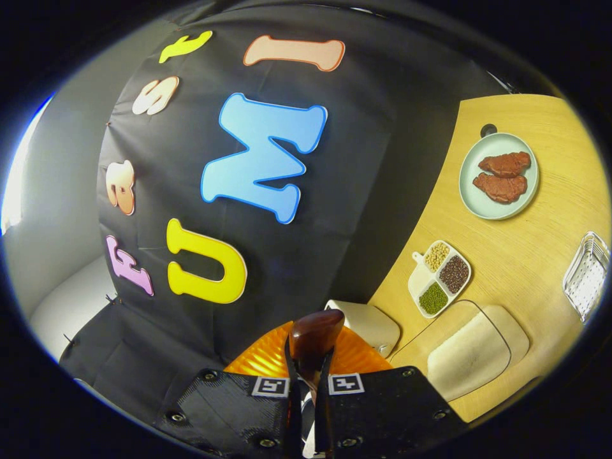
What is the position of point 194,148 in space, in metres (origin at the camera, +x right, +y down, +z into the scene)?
(-0.322, -0.267, 0.487)

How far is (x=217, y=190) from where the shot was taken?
0.52 m

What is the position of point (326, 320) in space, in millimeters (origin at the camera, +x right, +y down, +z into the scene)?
(10, 49, 89)

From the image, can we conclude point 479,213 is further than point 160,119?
No

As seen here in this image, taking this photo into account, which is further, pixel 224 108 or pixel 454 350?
pixel 224 108

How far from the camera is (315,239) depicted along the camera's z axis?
54.4cm

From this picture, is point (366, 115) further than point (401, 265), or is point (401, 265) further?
point (401, 265)

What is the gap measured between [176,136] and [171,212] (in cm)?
28.0

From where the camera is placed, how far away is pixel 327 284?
590mm

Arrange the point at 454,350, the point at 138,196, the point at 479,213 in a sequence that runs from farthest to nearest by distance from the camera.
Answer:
the point at 138,196 → the point at 479,213 → the point at 454,350

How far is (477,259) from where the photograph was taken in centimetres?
26.9

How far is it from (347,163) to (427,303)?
1.333ft

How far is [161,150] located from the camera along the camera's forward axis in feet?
1.62

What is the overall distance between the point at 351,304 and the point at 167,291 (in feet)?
2.35

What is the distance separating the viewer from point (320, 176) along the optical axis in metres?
0.48

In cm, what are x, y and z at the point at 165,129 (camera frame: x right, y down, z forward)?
(-45.4, -37.1, 46.9)

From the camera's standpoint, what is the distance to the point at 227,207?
1.765ft

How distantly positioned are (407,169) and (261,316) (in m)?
0.69

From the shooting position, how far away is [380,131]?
1.382 feet

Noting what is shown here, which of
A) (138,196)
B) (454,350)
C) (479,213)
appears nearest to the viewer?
(454,350)

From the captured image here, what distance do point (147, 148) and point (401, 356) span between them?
40.14 inches

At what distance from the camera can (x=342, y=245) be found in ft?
1.78

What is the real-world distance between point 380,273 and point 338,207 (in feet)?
0.85
